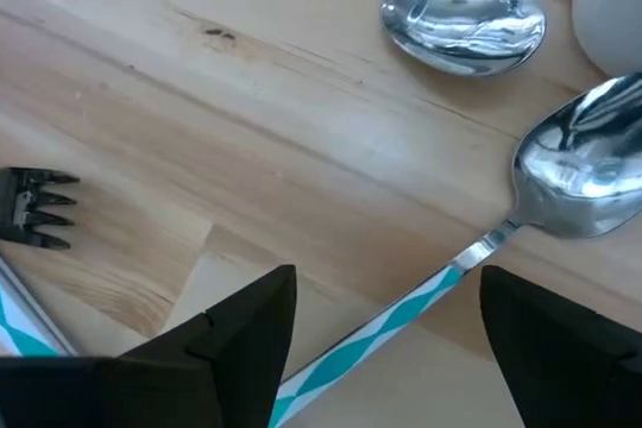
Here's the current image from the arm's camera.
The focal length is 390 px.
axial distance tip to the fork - 27 mm
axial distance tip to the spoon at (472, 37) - 28 mm
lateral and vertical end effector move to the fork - 129 mm to the left, 17 mm up
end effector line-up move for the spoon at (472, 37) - 23 mm to the right, 65 mm up
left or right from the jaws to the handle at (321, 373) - left
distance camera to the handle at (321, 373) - 111 mm
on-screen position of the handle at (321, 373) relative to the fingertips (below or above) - below
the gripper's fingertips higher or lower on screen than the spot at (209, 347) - higher
